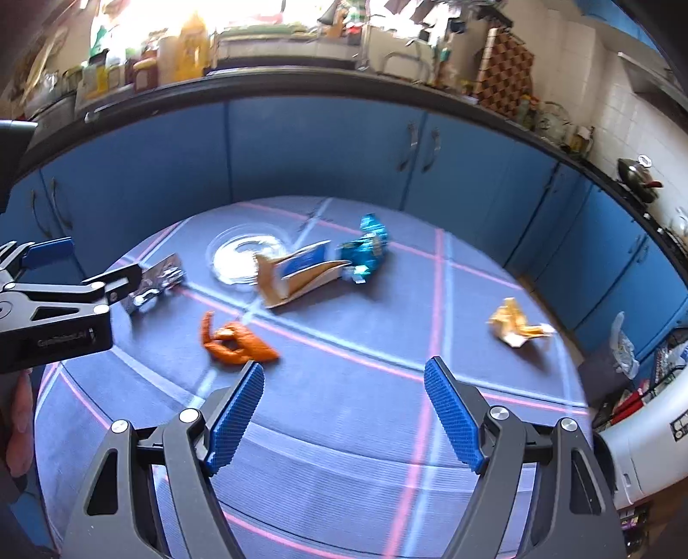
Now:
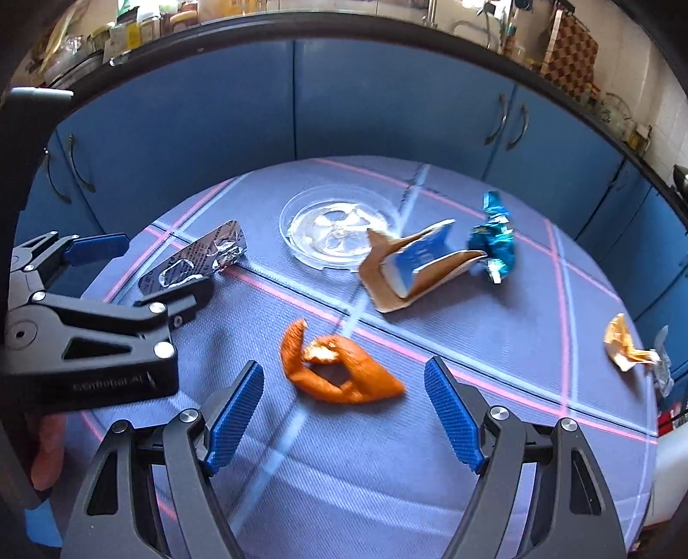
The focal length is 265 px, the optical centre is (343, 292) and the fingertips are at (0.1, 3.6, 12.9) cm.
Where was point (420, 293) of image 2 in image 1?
[294, 293]
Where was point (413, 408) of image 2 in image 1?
[285, 368]
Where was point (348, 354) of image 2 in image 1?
[238, 330]
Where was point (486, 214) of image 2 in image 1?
[363, 233]
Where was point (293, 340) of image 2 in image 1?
[204, 322]
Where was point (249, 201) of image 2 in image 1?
[189, 239]
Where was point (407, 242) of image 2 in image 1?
[282, 260]
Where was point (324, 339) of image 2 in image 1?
[227, 324]
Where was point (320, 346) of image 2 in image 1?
[225, 329]
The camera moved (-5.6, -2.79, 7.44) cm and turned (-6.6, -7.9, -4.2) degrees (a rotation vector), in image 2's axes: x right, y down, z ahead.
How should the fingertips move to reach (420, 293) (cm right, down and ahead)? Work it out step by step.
Same point in image 1: (294, 293)
Lens distortion: small
Without the rotation = (294, 293) rotated by (6.6, 7.9, 4.2) degrees = (332, 260)
Parallax in x = 332 - 420 = -88 px
Pixels from centre = 332 - 343 = -11 px
Depth = (focal length * move right - pixels from centre * move ahead) / parallax = (265 * (-5.6) - (-11) * 7.44) / (-88) = (-1484 - (-81.84)) / (-88) = -1402.16 / (-88) = 15.9 cm
Right of the camera = (x - centre x) * depth / focal length = (420 - 343) * 15.9 / 265 = 4.6 cm
Down from the camera = (y - centre y) * depth / focal length = (293 - 292) * 15.9 / 265 = 0.1 cm
From the fingertips = (right, down, depth) - fingertips = (4.6, 0.1, 15.9) - (0.1, 3.6, 12.9) = (4.5, -3.5, 3.0) cm
Between the fingers? no
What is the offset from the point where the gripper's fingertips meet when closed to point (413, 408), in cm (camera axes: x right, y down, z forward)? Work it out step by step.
Same point in image 1: (285, 368)
Lens distortion: too large to triangulate
Depth ≈ 12.5 cm
Right of the camera ≈ 3.6 cm
Down from the camera ≈ 6.1 cm
From the fingertips = (right, down, depth) - fingertips = (3.6, 6.1, 12.5) - (0.1, 3.6, 12.9) = (3.5, 2.5, -0.4) cm
Between the fingers? no
